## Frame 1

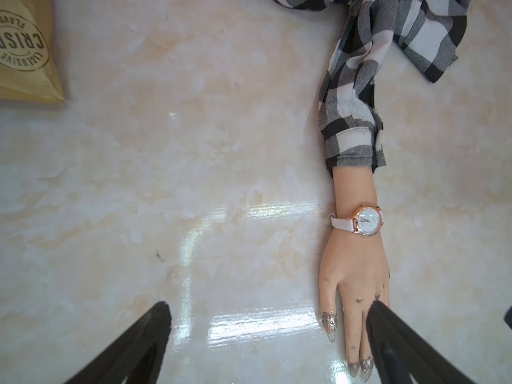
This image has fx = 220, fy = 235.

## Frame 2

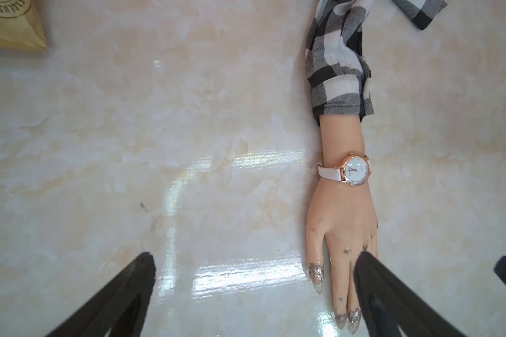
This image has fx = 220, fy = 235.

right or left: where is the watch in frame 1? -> Right.
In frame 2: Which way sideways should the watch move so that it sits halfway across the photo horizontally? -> Left.
